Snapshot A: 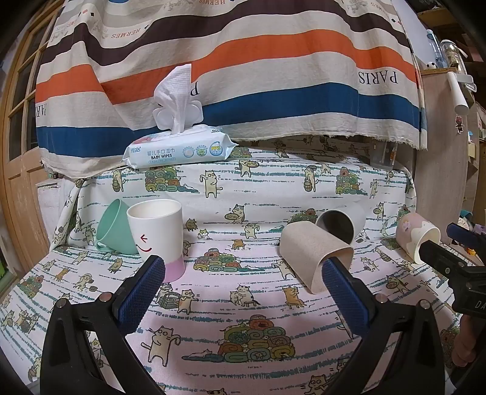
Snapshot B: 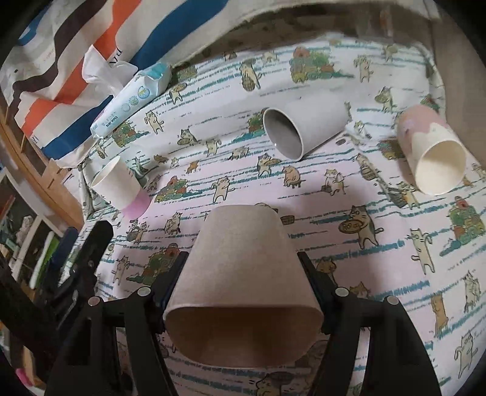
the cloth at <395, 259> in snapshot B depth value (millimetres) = 121
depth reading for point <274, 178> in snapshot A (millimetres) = 351
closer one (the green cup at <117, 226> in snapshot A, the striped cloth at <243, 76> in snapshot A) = green cup
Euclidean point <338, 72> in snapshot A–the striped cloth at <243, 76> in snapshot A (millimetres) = 200
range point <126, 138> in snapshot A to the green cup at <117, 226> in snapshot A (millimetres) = 209
